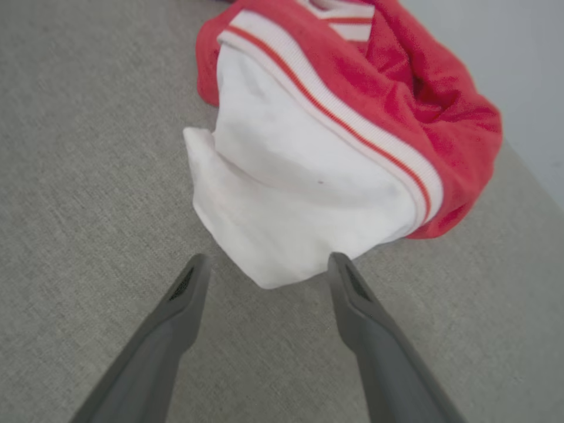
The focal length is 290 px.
What's the distance from my viewpoint to the garment at [333, 117]?
Estimated at 128 millimetres.
How far is the point at [106, 103] from where the picture was taken?
I'd say 142 millimetres.
Tell which is farther away: the point at [473, 212] or the point at [66, 337].
The point at [473, 212] is further away.
Which sits in front relative to the camera, the point at [7, 57] or the point at [371, 342]?
Closer: the point at [371, 342]
Is the point at [222, 51] nearer than 72 millimetres to the camera or not?
no
